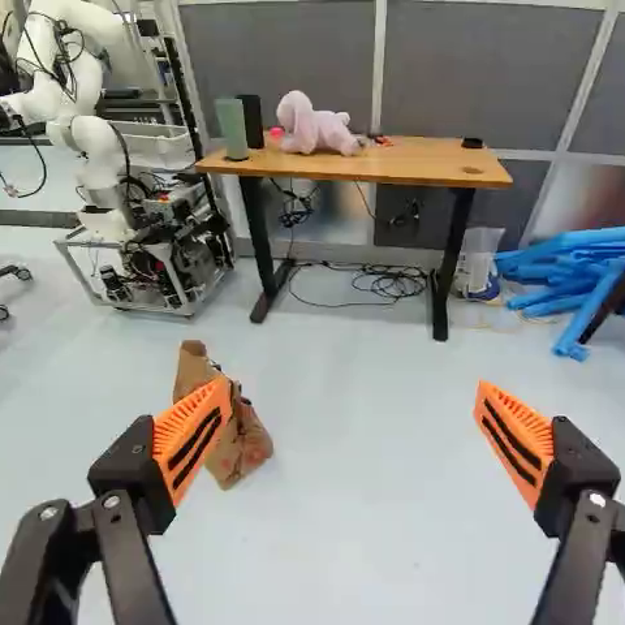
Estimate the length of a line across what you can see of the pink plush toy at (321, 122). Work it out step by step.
Physical span ≈ 24.3 cm
Edge pixels: (280, 121), (347, 123)
Span in the image = √((347 - 280)² + (123 - 121)²) = 67 px
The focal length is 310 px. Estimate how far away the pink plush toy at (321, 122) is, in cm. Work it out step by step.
Distance = focal length · physical span / span in the image = 310 · 24.3 / 67 = 112.4 cm
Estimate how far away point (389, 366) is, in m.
1.307
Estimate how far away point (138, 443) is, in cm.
12.6
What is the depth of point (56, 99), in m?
0.855
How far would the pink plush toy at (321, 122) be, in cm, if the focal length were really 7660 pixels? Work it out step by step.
Distance = focal length · physical span / span in the image = 7660 · 24.3 / 67 = 2778.2 cm
